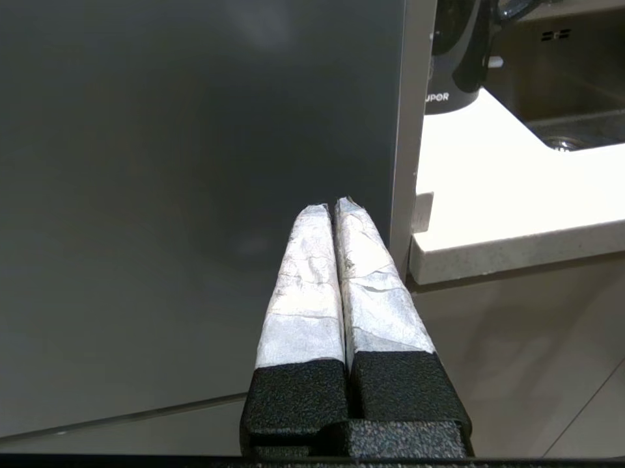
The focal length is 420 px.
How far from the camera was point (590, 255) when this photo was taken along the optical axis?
1.236 ft

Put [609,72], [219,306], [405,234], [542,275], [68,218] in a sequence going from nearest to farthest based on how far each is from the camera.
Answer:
[68,218] < [219,306] < [405,234] < [542,275] < [609,72]

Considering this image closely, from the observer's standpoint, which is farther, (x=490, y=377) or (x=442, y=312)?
(x=490, y=377)

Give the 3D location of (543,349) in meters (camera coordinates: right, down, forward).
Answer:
(0.281, 0.141, 0.523)

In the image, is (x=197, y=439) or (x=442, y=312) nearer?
(x=197, y=439)

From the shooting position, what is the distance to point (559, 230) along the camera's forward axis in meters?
0.349

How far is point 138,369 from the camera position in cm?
28.1

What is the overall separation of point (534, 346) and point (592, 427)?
37.1 centimetres

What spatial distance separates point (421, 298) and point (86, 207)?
1.011 feet

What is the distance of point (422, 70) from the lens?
257 millimetres

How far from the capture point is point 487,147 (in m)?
0.439

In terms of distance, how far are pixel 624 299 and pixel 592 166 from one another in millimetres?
173

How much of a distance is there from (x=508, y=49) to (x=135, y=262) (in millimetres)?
764

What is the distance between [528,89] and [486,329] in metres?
0.552

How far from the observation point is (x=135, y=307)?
0.251 metres

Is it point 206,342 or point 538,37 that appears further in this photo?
point 538,37

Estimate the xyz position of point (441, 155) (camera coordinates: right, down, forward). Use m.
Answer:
(0.129, -0.079, 0.433)

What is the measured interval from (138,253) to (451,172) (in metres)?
0.300

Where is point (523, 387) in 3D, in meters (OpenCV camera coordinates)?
(0.291, 0.212, 0.591)

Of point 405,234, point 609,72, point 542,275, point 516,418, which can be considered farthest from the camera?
point 609,72

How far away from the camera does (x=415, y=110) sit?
0.274 metres

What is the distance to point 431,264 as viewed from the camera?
348 mm

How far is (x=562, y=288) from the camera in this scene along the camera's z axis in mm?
441
